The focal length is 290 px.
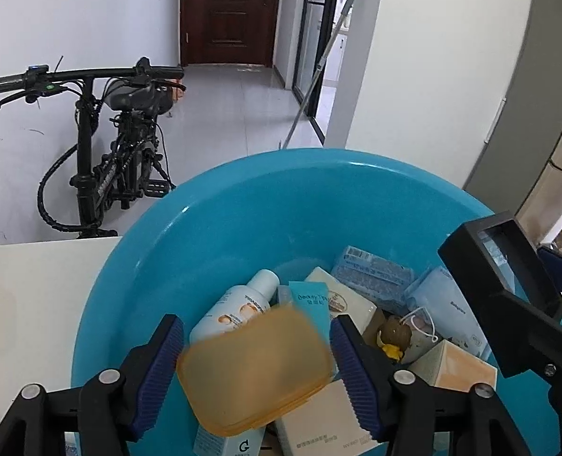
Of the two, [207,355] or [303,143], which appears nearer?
[207,355]

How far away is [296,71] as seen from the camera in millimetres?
2717

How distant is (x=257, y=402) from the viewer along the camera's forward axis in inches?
3.35

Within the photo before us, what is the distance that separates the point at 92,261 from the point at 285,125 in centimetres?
214.5

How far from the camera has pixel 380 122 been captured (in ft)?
4.386

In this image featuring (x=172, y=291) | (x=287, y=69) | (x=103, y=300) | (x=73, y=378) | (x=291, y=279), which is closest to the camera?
(x=73, y=378)

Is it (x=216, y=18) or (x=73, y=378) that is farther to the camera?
(x=216, y=18)

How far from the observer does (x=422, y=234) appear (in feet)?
0.833

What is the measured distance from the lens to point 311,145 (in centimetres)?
200.1

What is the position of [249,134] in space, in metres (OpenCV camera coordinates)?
(-0.223, -0.688, 2.029)

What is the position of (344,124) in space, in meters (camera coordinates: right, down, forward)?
(0.337, -0.537, 1.414)

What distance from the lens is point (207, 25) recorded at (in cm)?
293.1

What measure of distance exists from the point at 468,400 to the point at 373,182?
21.1 centimetres

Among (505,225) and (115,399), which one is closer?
(115,399)

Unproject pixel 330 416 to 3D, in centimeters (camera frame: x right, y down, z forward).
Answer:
(2.6, 9.0, 11.7)

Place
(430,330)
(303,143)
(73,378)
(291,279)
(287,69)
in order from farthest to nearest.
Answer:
1. (287,69)
2. (303,143)
3. (291,279)
4. (430,330)
5. (73,378)

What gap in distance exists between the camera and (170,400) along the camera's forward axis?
12.8 cm

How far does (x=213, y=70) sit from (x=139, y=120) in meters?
2.682

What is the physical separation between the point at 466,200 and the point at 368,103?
3.929 feet

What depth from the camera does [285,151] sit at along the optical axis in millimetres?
239

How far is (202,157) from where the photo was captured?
5.696 feet

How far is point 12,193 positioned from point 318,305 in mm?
936

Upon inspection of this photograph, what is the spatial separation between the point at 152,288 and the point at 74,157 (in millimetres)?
1224
